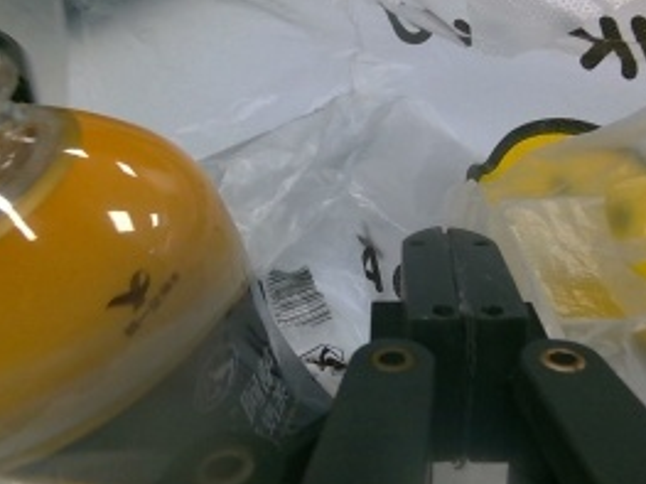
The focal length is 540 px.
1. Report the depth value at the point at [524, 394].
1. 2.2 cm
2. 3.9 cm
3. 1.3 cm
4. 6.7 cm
4
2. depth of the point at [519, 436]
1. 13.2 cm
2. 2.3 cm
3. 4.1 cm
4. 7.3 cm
4
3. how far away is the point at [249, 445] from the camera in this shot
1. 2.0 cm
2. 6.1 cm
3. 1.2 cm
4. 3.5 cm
2
